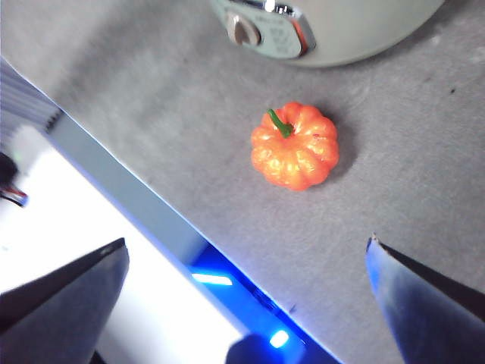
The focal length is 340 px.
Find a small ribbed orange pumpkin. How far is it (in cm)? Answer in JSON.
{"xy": [294, 145], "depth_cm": 30.2}
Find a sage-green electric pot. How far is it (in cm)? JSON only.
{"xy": [357, 26], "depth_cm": 27.6}
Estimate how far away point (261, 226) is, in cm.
34.9
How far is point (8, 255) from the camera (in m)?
0.456
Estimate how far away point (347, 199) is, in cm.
32.5
